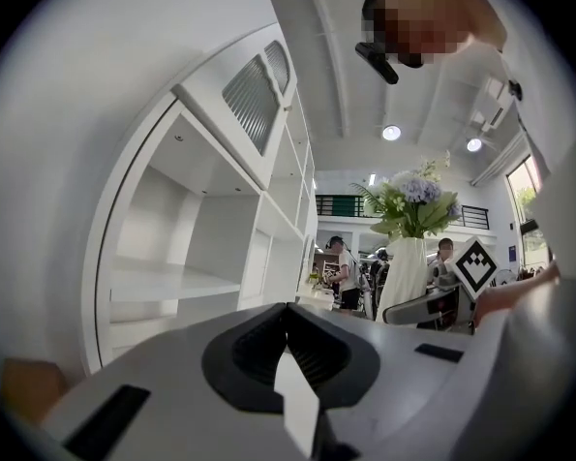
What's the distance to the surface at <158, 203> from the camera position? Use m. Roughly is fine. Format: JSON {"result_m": 0.38}
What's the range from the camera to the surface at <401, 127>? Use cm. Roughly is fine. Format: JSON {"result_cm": 286}
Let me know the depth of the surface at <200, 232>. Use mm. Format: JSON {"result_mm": 422}
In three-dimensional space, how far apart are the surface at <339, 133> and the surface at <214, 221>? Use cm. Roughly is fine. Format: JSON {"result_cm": 445}
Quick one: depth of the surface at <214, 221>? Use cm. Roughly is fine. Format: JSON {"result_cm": 42}
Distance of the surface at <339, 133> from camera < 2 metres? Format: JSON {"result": false}
